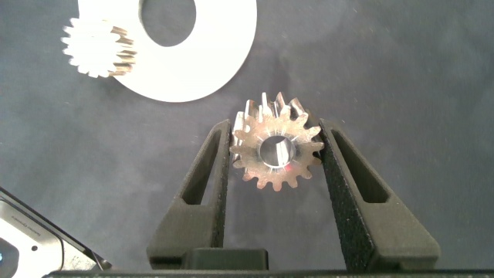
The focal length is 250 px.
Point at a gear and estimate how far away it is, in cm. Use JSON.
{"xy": [275, 145], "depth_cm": 11.6}
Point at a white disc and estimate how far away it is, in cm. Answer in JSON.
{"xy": [181, 72], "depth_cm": 20.5}
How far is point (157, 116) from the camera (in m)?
0.22
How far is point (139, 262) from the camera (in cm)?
27.1
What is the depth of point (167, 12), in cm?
19.8
